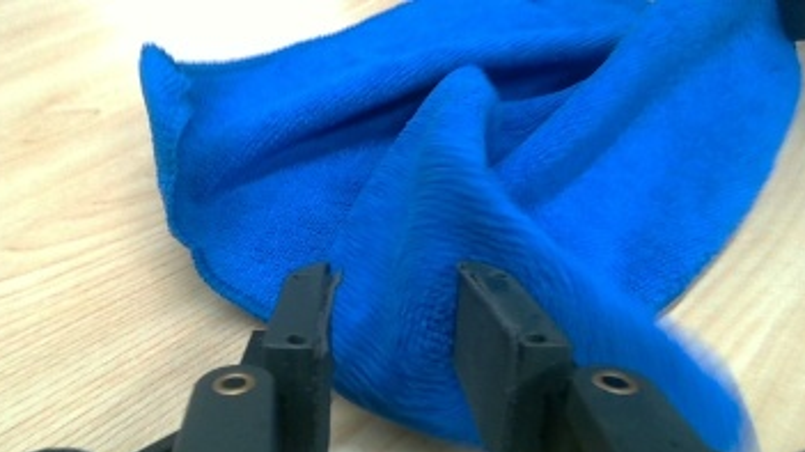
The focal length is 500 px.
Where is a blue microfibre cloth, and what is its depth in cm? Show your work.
Position in the image: (542, 138)
Opposite edges: (170, 227), (735, 227)
Apparent size = 735 - 170 = 565 px
Physical size ~ 18.7 cm
Distance = focal length * physical size / apparent size = 500 * 18.7 / 565 = 16.5 cm
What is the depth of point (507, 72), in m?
0.194
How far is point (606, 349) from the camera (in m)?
0.100
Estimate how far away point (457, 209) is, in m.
0.116
